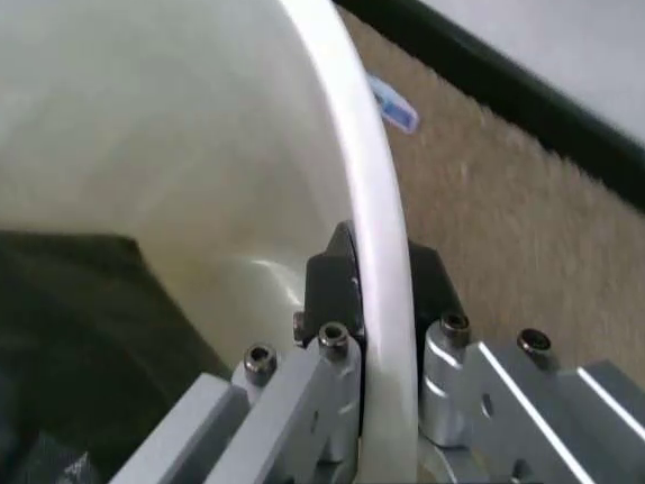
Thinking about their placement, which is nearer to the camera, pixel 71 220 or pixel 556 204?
pixel 71 220

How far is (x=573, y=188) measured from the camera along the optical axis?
1.104ft

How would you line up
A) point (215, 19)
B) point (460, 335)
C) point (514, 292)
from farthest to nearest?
1. point (514, 292)
2. point (215, 19)
3. point (460, 335)

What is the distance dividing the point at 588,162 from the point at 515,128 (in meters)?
0.067

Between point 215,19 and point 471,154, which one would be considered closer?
point 215,19

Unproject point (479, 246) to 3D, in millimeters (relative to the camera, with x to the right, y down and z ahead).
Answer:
(146, 3, 338)

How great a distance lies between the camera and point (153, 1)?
0.150 meters

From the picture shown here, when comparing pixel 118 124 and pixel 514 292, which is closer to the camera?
pixel 118 124

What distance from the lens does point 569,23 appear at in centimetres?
26.5

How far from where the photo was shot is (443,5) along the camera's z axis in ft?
1.081

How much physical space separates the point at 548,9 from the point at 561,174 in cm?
12.3

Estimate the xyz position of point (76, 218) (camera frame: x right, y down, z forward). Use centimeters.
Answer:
(-14.3, -1.0, 21.1)

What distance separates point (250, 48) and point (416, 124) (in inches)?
10.28

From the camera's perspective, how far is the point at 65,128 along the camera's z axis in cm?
18.7

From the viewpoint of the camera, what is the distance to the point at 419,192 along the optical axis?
14.05 inches

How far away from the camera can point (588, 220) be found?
0.329 meters

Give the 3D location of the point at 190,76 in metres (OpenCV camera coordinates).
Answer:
(-0.063, -0.059, 0.173)

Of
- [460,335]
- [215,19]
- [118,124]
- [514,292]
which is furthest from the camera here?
[514,292]

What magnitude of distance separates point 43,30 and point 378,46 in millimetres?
311

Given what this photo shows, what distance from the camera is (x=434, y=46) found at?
362 mm

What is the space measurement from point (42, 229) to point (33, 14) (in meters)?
0.090

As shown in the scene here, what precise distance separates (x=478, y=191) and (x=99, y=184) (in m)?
0.311

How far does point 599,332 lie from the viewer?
0.310 meters
